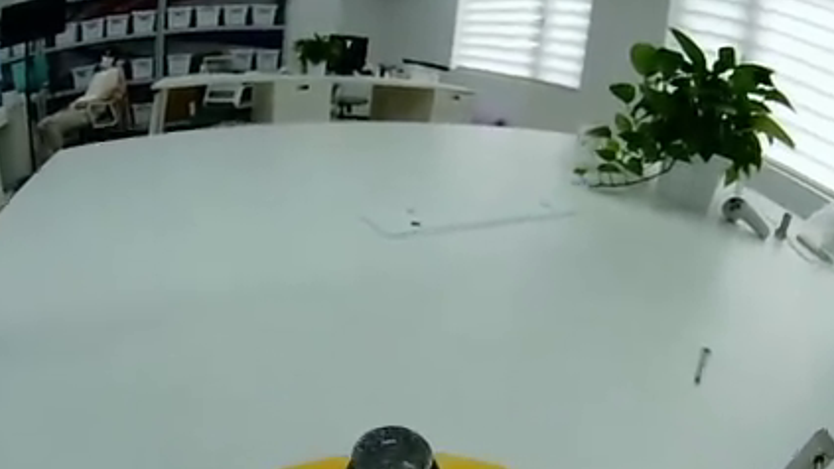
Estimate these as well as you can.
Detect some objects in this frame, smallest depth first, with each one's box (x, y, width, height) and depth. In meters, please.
green potted plant: [578, 30, 217, 181], 0.587 m
green potted plant: [294, 34, 43, 41], 2.935 m
white storage bin: [106, 16, 24, 23], 3.457 m
white storage bin: [130, 57, 24, 24], 3.838 m
white storage bin: [195, 6, 26, 22], 3.865 m
white storage bin: [223, 4, 25, 22], 4.001 m
white storage bin: [252, 4, 26, 24], 4.153 m

